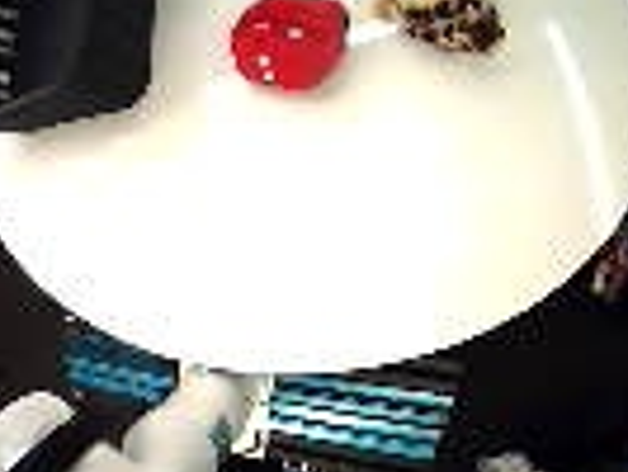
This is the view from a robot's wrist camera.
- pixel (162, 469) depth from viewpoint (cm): 22
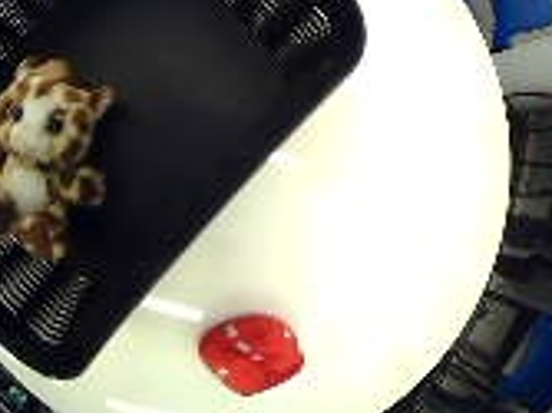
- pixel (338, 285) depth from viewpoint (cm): 33
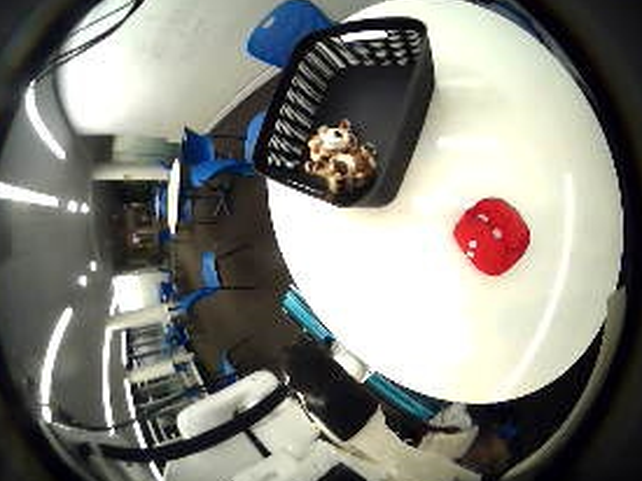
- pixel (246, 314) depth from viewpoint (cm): 222
